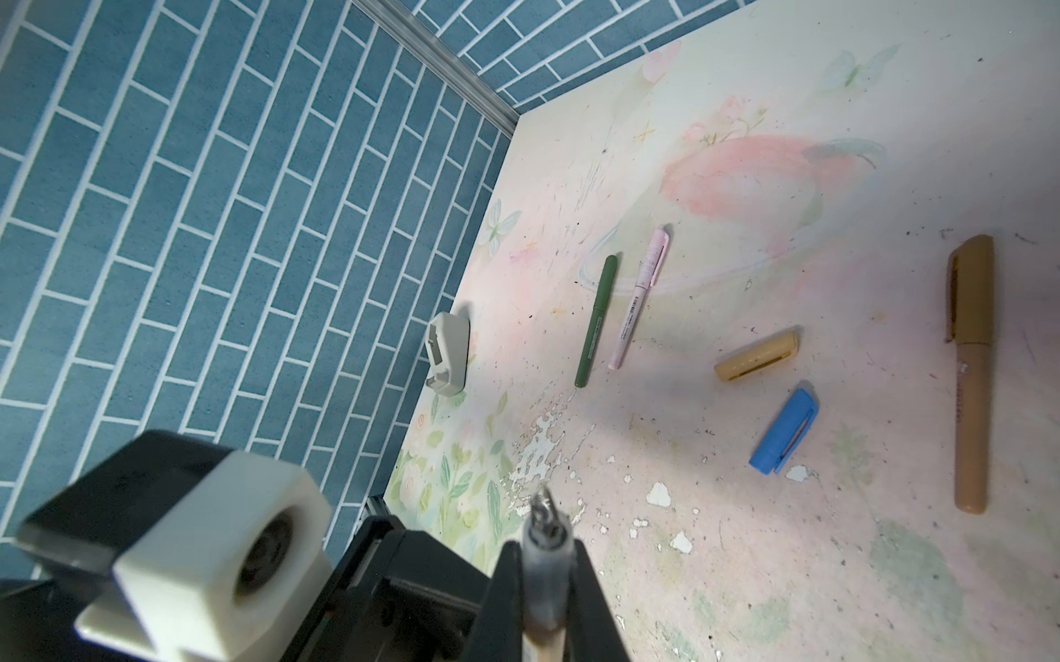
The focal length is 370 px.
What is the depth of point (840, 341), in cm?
24.7
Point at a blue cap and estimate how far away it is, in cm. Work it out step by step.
Position in the image: (793, 423)
Opposite edges: (761, 471), (811, 396)
Size in pixels = sqrt((811 - 761)**2 + (471 - 396)**2) = 90 px
Physical size ~ 5.6 cm
Distance = focal length * physical size / size in pixels = 370 * 5.6 / 90 = 23.0 cm
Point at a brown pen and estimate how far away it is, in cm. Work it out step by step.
Position in the image: (969, 283)
Opposite edges: (966, 512), (971, 238)
Size in pixels = sqrt((971 - 966)**2 + (512 - 238)**2) = 274 px
Physical size ~ 13.9 cm
Distance = focal length * physical size / size in pixels = 370 * 13.9 / 274 = 18.8 cm
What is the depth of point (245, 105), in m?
0.509
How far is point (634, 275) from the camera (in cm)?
39.1
